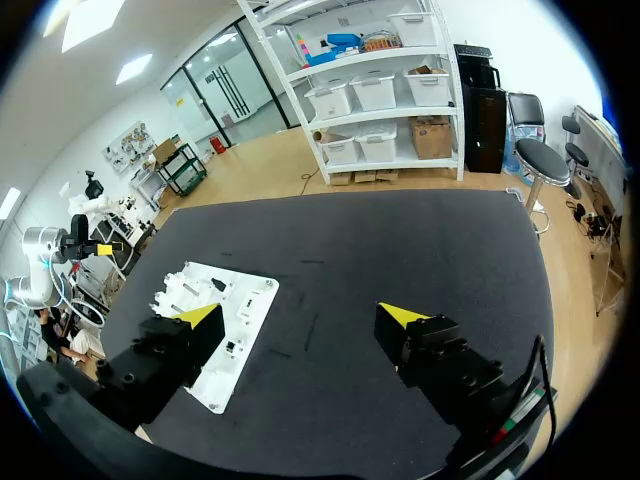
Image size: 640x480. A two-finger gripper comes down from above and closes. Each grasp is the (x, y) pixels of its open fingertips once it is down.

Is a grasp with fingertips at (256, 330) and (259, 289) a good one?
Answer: Yes

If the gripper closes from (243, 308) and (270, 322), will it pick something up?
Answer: Yes

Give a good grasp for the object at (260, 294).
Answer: [[247, 330], [269, 286]]

